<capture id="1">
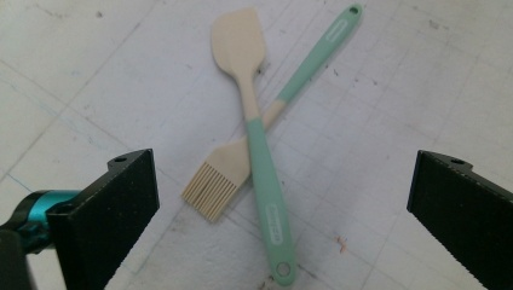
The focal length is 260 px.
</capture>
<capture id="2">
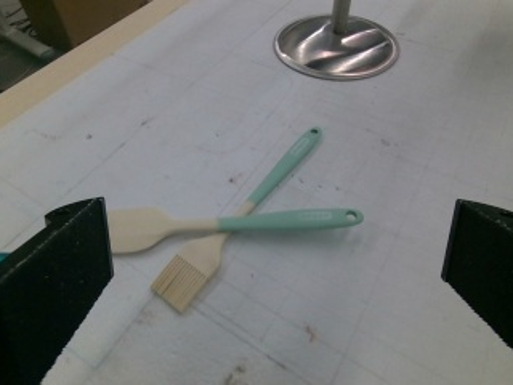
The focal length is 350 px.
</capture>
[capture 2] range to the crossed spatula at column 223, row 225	26.2 cm.
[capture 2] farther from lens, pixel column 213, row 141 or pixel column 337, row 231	Pixel column 213, row 141.
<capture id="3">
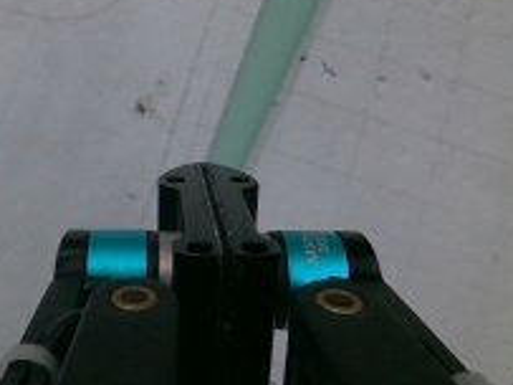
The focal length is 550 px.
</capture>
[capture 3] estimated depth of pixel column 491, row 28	19.0 cm.
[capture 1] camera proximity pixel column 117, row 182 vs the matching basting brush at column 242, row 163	Pixel column 117, row 182.
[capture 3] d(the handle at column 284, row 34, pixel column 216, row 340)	11.5 cm.
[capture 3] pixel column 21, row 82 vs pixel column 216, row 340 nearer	Pixel column 216, row 340.
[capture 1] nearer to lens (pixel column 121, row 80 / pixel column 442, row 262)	Pixel column 442, row 262.
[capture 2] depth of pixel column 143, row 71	40.2 cm.
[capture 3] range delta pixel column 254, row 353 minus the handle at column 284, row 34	-9.0 cm.
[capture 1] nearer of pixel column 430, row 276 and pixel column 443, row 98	Pixel column 430, row 276.
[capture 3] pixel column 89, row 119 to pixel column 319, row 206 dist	7.4 cm.
